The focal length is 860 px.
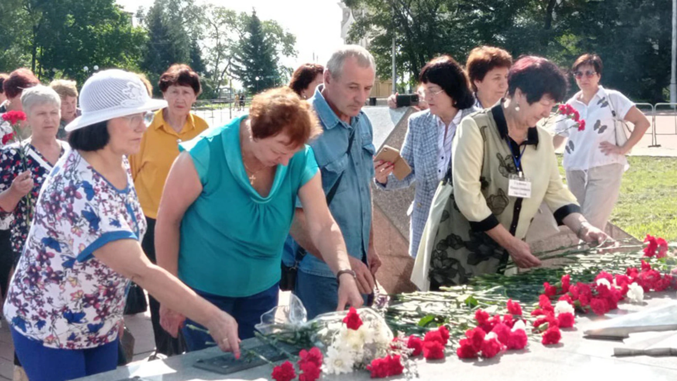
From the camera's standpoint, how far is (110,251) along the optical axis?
243 cm

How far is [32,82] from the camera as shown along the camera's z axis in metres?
5.77

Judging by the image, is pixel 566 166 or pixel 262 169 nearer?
pixel 262 169

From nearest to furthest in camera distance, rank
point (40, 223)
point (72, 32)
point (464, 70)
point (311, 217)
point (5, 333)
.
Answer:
point (40, 223), point (311, 217), point (464, 70), point (5, 333), point (72, 32)

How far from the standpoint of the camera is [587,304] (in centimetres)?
288

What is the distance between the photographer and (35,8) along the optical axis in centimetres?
5644

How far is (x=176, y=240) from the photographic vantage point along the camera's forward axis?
9.62 ft

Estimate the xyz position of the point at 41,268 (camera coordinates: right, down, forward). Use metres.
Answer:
(-0.90, 0.23, 2.59)

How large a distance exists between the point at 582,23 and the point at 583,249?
41637 millimetres

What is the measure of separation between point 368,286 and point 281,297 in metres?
2.75

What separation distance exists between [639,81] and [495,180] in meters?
37.8

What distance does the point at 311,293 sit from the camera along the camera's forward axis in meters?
3.56

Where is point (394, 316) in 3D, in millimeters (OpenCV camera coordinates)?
(174, 395, 2691)

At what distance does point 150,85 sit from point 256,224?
6.24 feet

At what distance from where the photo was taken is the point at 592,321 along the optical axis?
2.77m

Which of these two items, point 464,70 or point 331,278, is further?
point 464,70

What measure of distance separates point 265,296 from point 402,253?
2.88 metres

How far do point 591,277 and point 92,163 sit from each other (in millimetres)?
1893

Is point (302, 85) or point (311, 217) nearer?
point (311, 217)

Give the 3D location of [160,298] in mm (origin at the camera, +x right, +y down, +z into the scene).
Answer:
(-502, 306, 2428)

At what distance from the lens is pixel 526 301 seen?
2.95m

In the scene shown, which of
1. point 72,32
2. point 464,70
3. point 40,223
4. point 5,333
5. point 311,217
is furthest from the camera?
point 72,32

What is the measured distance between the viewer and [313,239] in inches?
120
